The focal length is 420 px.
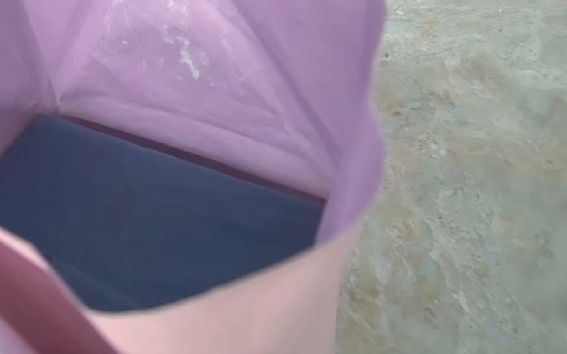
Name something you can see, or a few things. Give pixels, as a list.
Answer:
- gift box [141, 220]

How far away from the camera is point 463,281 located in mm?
262

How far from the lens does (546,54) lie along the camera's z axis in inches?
13.28

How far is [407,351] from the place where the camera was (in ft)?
0.80

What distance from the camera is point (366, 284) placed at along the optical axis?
259mm

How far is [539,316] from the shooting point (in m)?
0.25

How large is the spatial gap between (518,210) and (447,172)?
0.123 ft

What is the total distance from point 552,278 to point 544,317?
0.02 meters

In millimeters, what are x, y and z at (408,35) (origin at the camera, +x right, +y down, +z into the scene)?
(85, -99, 353)

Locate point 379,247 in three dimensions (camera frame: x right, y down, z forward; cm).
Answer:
(4.9, 3.7, 27.1)

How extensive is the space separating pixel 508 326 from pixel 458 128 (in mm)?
114

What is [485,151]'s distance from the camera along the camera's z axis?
0.990 feet

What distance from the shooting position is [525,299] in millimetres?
258

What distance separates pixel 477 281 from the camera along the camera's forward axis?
26.2cm
